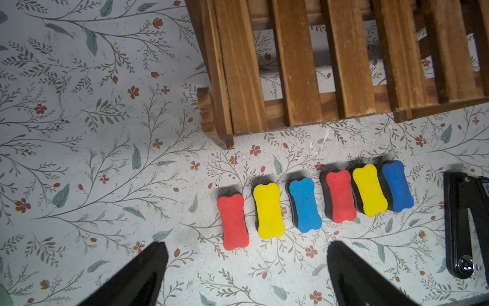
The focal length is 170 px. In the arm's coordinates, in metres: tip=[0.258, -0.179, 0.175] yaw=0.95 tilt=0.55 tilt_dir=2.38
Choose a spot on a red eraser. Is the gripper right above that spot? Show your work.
Red eraser: pixel (230, 204)
Going straight down, the gripper lands at: (235, 200)
Offset right in the picture ≈ -0.007 m
Offset up in the picture ≈ -0.005 m
Picture right, in the arm's axes = (cos(yaw), sin(yaw)) = (cos(0.95), sin(0.95)) = (0.582, 0.813)
Picture up, in the arm's axes = (-sin(yaw), cos(yaw)) = (-0.813, 0.582)
Move = offset right · picture right + offset up · picture up = -0.007 · (0.582, 0.813) + (-0.005) · (-0.813, 0.582) = (0.000, -0.009) m
Target = tip + move = (0.258, -0.179) + (0.000, -0.009) = (0.258, -0.188) m
Length of the move = √(0.000² + (-0.009)²) = 0.009 m
Lined up (within 0.02 m)? 0.009 < 0.02, so yes
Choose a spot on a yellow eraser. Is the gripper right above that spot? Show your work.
Yellow eraser: pixel (265, 192)
Going straight down, the gripper lands at: (235, 200)
Offset right in the picture ≈ 0.042 m
Offset up in the picture ≈ 0.009 m
Picture right, in the arm's axes = (cos(yaw), sin(yaw)) = (cos(0.95), sin(0.95)) = (0.582, 0.813)
Picture up, in the arm's axes = (-sin(yaw), cos(yaw)) = (-0.813, 0.582)
Move = offset right · picture right + offset up · picture up = 0.042 · (0.582, 0.813) + 0.009 · (-0.813, 0.582) = (0.017, 0.039) m
Target = tip + move = (0.258, -0.179) + (0.017, 0.039) = (0.275, -0.140) m
Length of the move = √(0.017² + 0.039²) = 0.043 m
Lined up (within 0.02 m)? 0.043 ≥ 0.02, so no
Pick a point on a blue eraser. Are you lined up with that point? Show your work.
Blue eraser: pixel (306, 219)
Going straight down, the gripper lands at: (235, 200)
Offset right in the picture ≈ 0.099 m
Offset up in the picture ≈ -0.027 m
Picture right, in the arm's axes = (cos(yaw), sin(yaw)) = (cos(0.95), sin(0.95)) = (0.582, 0.813)
Picture up, in the arm's axes = (-sin(yaw), cos(yaw)) = (-0.813, 0.582)
Move = offset right · picture right + offset up · picture up = 0.099 · (0.582, 0.813) + (-0.027) · (-0.813, 0.582) = (0.080, 0.065) m
Target = tip + move = (0.258, -0.179) + (0.080, 0.065) = (0.338, -0.114) m
Length of the move = √(0.080² + 0.065²) = 0.103 m
Lined up (within 0.02 m)? 0.103 ≥ 0.02, so no
